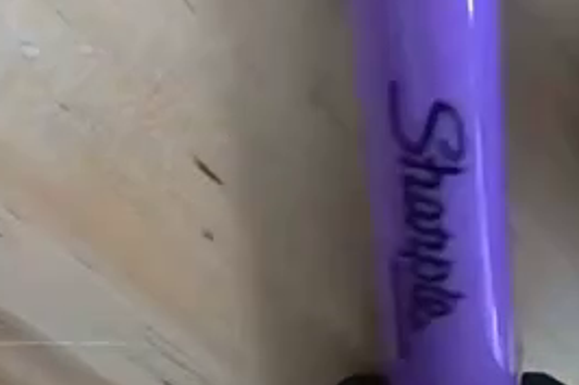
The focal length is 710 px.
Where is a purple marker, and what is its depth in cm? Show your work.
Pixel: (434, 262)
Opposite edges: (375, 251), (505, 241)
Size in the image = √((505 - 375)² + (251 - 241)²) = 130 px
Physical size ≈ 1.4 cm
Distance from the camera = focal length · physical size / size in the image = 710 · 1.4 / 130 = 7.6 cm
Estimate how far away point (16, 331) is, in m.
0.082
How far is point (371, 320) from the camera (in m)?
0.091
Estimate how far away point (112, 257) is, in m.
0.081
